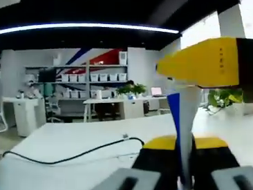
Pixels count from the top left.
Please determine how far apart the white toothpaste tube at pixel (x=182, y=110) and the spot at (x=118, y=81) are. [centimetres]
507.7 centimetres

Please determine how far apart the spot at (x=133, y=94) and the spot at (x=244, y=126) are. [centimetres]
275.3 centimetres

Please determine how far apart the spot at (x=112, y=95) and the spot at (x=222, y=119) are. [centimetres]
312.1 centimetres

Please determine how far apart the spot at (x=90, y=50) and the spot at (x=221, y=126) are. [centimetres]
529.8 centimetres

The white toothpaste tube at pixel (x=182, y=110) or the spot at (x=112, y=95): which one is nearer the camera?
the white toothpaste tube at pixel (x=182, y=110)

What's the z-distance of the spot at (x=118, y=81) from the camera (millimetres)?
5128 millimetres

